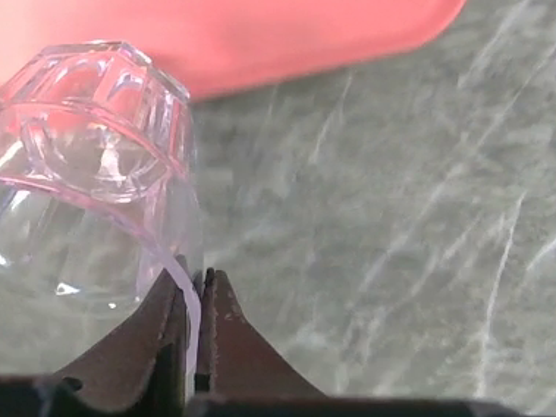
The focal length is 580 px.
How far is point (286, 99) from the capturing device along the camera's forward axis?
0.874 ft

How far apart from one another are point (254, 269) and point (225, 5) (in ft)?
0.43

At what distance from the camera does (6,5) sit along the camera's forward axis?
0.729 feet

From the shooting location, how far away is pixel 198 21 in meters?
0.24

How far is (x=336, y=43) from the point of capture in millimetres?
257

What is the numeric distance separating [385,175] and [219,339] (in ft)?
0.69

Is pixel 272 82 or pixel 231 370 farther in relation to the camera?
pixel 272 82

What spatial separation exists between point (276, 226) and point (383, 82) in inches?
3.38

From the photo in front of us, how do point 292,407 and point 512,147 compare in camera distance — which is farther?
point 512,147

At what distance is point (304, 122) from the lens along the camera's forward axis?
273mm

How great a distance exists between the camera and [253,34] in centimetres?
24.9

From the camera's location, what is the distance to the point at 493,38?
0.28 meters

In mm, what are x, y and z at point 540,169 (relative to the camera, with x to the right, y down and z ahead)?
(136, -20, 311)

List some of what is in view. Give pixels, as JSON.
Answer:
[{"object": "gripped glass", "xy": [72, 187]}]

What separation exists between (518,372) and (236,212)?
0.21 m

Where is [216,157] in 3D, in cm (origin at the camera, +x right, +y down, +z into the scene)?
(-2.9, -2.4, 27.0)

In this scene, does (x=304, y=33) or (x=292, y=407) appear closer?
(x=292, y=407)

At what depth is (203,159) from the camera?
0.882ft
